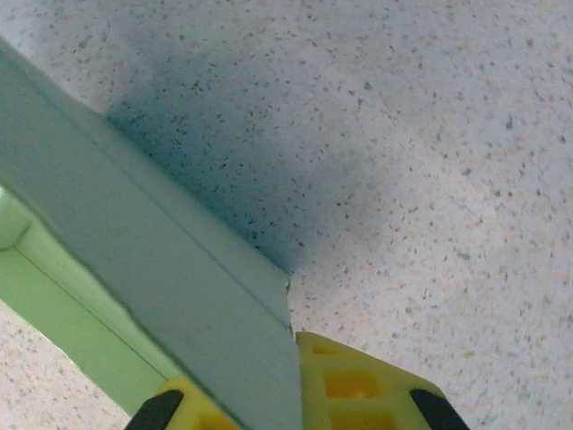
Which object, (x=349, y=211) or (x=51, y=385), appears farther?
(x=51, y=385)

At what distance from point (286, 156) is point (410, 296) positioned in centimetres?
10.9

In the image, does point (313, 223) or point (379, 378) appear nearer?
point (379, 378)

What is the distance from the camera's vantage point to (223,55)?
20.4 centimetres

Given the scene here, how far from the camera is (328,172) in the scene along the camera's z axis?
20.4 centimetres

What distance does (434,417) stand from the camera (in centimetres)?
5.5

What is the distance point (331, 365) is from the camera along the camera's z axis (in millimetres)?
72

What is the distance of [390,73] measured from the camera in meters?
0.193

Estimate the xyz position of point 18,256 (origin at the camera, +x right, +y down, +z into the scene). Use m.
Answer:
(-0.162, 0.025, 0.214)

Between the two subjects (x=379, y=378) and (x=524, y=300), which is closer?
(x=379, y=378)

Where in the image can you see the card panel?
(161, 268)

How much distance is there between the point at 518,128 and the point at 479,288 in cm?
9.1

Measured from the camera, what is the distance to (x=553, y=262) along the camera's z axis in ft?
0.637

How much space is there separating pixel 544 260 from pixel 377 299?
0.308 ft

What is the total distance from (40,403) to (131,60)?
0.794ft

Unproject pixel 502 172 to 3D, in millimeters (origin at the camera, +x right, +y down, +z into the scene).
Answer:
(117, -23, 192)

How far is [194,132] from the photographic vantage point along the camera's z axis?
21.2cm

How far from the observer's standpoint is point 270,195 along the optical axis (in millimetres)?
211
